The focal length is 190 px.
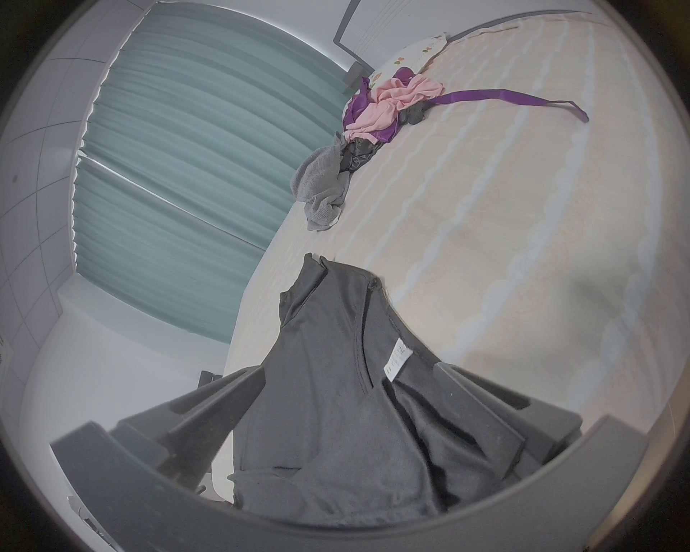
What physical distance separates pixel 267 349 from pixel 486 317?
439mm

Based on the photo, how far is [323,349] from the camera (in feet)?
0.77

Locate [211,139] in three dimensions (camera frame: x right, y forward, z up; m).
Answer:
(-1.085, 1.100, 1.115)

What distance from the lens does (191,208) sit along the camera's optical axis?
1348mm

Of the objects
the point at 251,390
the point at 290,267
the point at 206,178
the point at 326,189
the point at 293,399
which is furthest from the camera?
the point at 206,178

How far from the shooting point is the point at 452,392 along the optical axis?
0.228 feet

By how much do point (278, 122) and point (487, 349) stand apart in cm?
179.6

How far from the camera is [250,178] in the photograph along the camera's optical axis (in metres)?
1.38

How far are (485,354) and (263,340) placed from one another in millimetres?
493

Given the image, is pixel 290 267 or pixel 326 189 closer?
pixel 326 189

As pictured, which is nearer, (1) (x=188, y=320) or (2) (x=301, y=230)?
(2) (x=301, y=230)

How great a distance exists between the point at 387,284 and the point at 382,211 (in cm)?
12.5

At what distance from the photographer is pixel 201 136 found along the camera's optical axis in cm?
105.3

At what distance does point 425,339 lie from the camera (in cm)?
13.9

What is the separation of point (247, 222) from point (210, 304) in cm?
115.9

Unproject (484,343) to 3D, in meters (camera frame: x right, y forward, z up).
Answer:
(0.093, 0.101, -0.045)

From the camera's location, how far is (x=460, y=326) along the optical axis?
120 millimetres

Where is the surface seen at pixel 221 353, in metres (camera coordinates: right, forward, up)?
(-1.673, 2.155, -1.059)

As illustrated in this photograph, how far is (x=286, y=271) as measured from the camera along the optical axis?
54.2cm

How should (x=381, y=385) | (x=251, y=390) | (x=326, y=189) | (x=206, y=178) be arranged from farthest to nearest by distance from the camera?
(x=206, y=178), (x=326, y=189), (x=381, y=385), (x=251, y=390)

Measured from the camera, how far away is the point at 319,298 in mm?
291

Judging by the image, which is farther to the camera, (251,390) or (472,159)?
(472,159)

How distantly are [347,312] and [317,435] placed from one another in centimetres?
15.0
